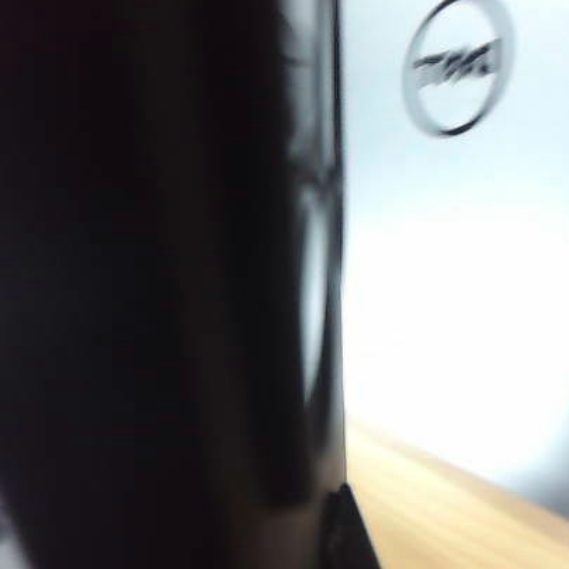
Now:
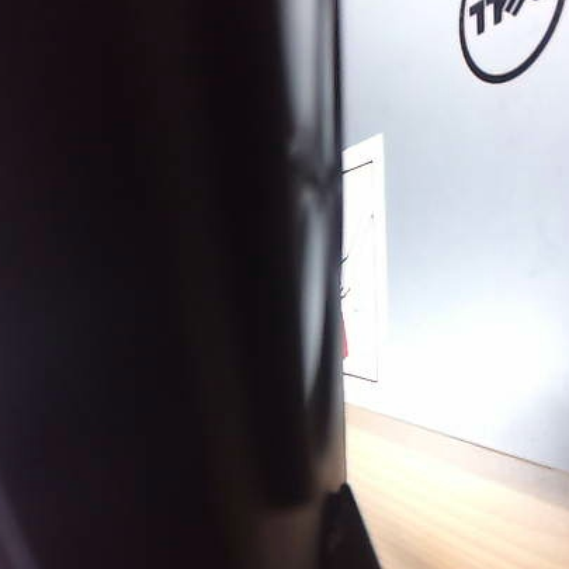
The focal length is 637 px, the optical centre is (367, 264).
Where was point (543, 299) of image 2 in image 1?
[457, 328]
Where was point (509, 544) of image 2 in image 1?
[403, 507]
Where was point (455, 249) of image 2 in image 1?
[387, 265]
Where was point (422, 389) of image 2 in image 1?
[344, 377]
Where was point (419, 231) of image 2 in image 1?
[355, 240]
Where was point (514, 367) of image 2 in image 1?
[427, 376]
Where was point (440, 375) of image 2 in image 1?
[362, 369]
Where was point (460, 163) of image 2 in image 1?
[399, 192]
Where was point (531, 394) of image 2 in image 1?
[438, 401]
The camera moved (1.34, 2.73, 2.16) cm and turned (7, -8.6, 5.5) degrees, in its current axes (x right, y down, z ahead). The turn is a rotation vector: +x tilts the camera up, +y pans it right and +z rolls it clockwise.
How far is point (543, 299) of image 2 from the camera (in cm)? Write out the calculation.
Same point in image 1: (457, 328)
Lens distortion: small
Without the rotation = (457, 328) rotated by (-7, 8.6, -5.5) degrees = (570, 397)
Parallax in y = 397 - 299 = 98 px
Pixels from centre = 397 - 264 = 133 px
Depth = (focal length × move down - pixels from centre × move ahead) / parallax = (637 × 2.73 - 133 × 2.16) / 98 = (1739.01 - 287.28) / 98 = 1451.73 / 98 = 14.8 cm
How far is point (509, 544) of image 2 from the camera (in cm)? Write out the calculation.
Same point in image 1: (403, 507)
Lens distortion: small
Without the rotation = (403, 507) rotated by (-7, 8.6, -5.5) degrees = (535, 598)
Parallax in y = 598 - 544 = 54 px
Pixels from centre = 598 - 264 = 334 px
Depth = (focal length × move down - pixels from centre × move ahead) / parallax = (637 × 2.73 - 334 × 2.16) / 54 = (1739.01 - 721.44) / 54 = 1017.57 / 54 = 18.8 cm
